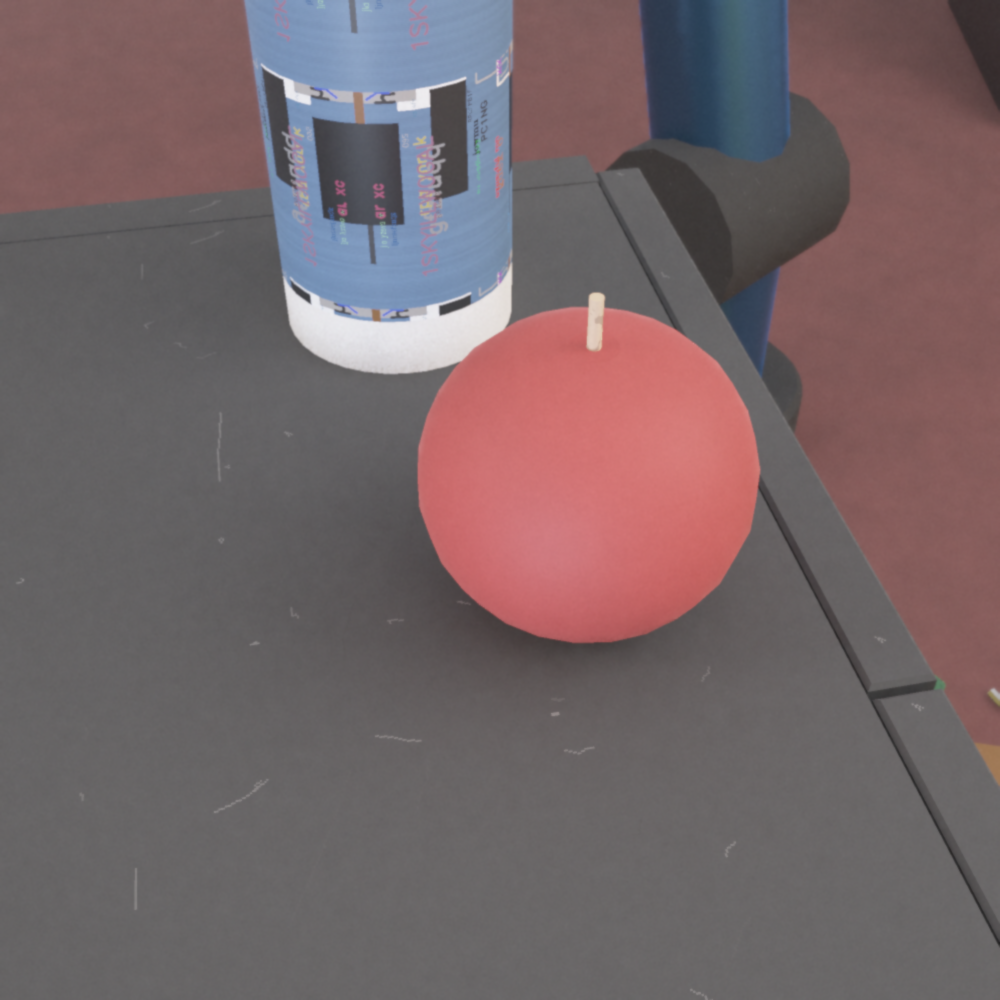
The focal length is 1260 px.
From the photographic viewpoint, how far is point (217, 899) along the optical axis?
0.670 ft

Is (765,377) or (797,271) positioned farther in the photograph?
(797,271)

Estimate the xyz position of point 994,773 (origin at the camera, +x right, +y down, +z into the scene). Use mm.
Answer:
(232, 128, 592)

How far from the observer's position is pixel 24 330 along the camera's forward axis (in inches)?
12.63

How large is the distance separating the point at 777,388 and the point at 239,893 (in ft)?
2.059

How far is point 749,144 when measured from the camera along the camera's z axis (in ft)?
2.148

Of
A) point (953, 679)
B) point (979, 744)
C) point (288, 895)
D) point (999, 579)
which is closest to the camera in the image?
point (288, 895)

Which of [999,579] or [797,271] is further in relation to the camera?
[797,271]

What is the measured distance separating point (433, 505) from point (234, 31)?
1.174 m

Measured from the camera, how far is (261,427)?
0.958ft

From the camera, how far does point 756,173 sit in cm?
65.8

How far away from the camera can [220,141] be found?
109.5 centimetres

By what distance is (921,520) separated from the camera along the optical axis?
0.744 m

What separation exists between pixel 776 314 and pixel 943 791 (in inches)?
28.16

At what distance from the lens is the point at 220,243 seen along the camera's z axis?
1.152 ft

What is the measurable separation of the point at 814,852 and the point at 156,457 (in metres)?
0.164

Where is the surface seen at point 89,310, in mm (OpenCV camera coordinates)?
(-106, -49, 327)

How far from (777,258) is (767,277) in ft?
0.073

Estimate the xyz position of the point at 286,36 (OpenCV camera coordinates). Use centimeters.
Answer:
(-4.3, -9.4, 25.6)

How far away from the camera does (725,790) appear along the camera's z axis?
219mm

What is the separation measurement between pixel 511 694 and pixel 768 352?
0.611m

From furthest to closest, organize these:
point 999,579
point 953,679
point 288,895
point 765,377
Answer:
1. point 765,377
2. point 999,579
3. point 953,679
4. point 288,895

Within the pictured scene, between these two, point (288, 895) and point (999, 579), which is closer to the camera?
point (288, 895)
